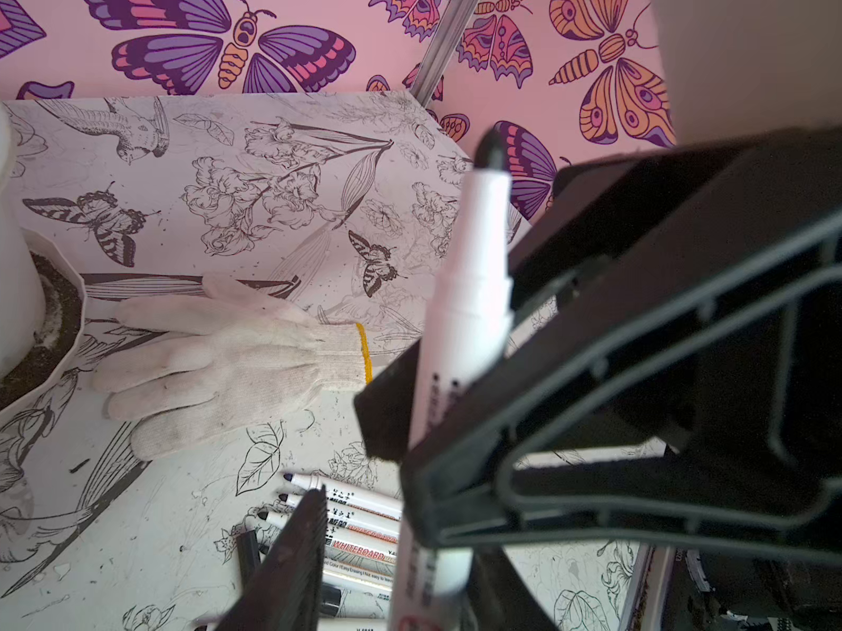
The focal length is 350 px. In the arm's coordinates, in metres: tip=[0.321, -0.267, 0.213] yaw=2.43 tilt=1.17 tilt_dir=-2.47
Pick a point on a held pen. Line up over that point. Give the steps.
Held pen: pixel (475, 245)
Spot straight below the gripper: (389, 508)
Offset right in the image ≈ -0.015 m (measured in the arm's xy plane; from this camera angle, the point appears right of the landing spot)
Offset up in the image ≈ 0.021 m
Image right, in the arm's axes = (cos(yaw), sin(yaw)) = (cos(2.43), sin(2.43)) = (-0.757, 0.653)
Image up, in the arm's axes = (-sin(yaw), cos(yaw)) = (-0.653, -0.757)
Move = offset right * image right + offset up * image up = -0.015 * (-0.757, 0.653) + 0.021 * (-0.653, -0.757) = (-0.002, -0.026) m
New position = tip + move = (0.321, -0.267) + (-0.002, -0.026) = (0.319, -0.293) m
Distance to move = sqrt((-0.002)^2 + (-0.026)^2) = 0.026 m
Already lined up (within 0.02 m)? 0.026 >= 0.02, so no
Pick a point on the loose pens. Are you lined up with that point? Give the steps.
Loose pens: pixel (359, 519)
Spot straight below the gripper: (389, 508)
Offset right in the image ≈ 0.059 m (measured in the arm's xy plane; from this camera angle, the point appears left of the landing spot)
Offset up in the image ≈ 0.030 m (measured in the arm's xy plane; from this camera angle, the point appears below the landing spot)
Image right, in the arm's axes = (cos(yaw), sin(yaw)) = (cos(2.43), sin(2.43)) = (-0.757, 0.653)
Image up, in the arm's axes = (-sin(yaw), cos(yaw)) = (-0.653, -0.757)
Move = offset right * image right + offset up * image up = 0.059 * (-0.757, 0.653) + 0.030 * (-0.653, -0.757) = (-0.064, 0.016) m
New position = tip + move = (0.321, -0.267) + (-0.064, 0.016) = (0.257, -0.251) m
Distance to move = sqrt((-0.064)^2 + 0.016^2) = 0.066 m
Lined up (within 0.02 m)? 0.066 >= 0.02, so no
